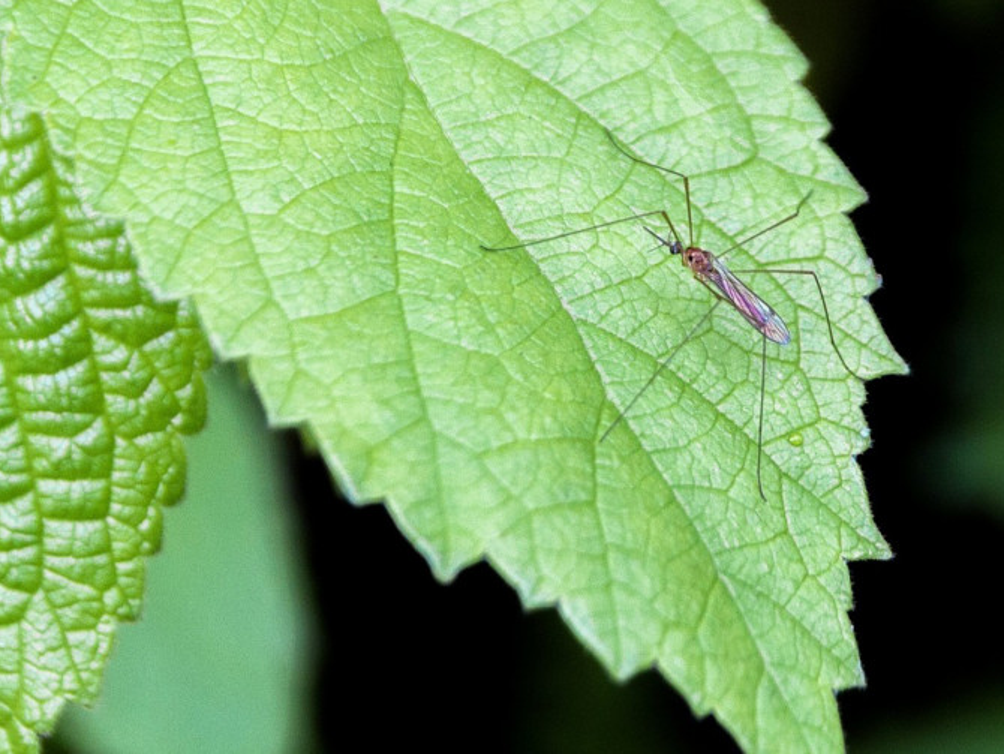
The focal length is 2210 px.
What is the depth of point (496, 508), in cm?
14.6
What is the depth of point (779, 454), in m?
0.15
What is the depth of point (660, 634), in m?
0.14
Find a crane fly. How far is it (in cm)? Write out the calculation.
Location: (712, 284)
Opposite edges: (609, 140), (853, 374)
Size in pixels = sqrt((853 - 609)^2 + (374 - 140)^2) = 338 px
Real size ≈ 2.6 cm
Depth = focal length * real size / size in pixels = 2210 * 2.6 / 338 = 17.0 cm
